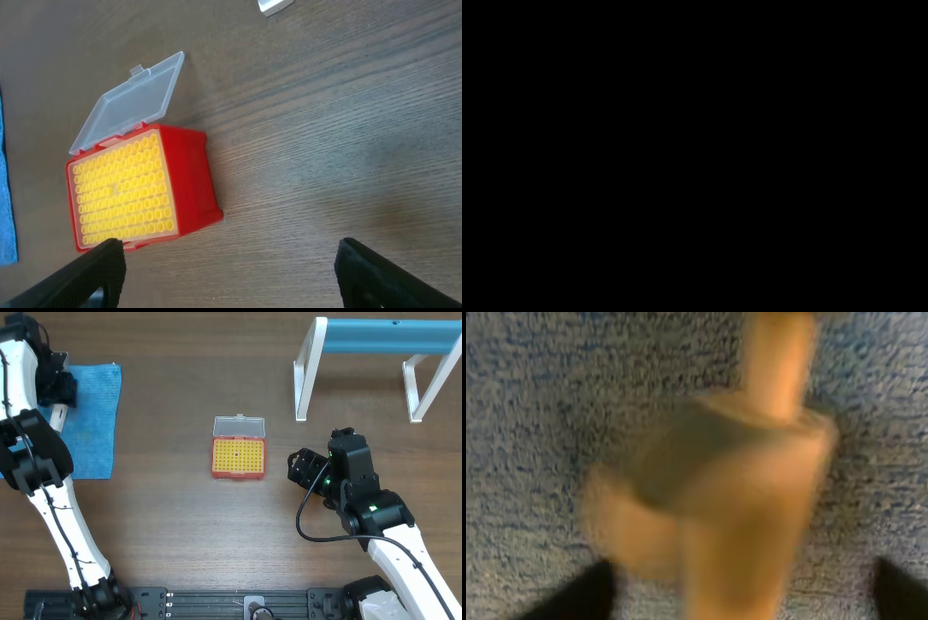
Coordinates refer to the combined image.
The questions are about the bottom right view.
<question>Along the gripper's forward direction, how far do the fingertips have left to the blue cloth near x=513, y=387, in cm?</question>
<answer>1.3cm or so.</answer>
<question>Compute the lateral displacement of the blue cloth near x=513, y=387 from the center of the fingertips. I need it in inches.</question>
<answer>Approximately 2.4in left.</answer>
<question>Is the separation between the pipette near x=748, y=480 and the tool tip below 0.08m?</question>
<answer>Yes.</answer>
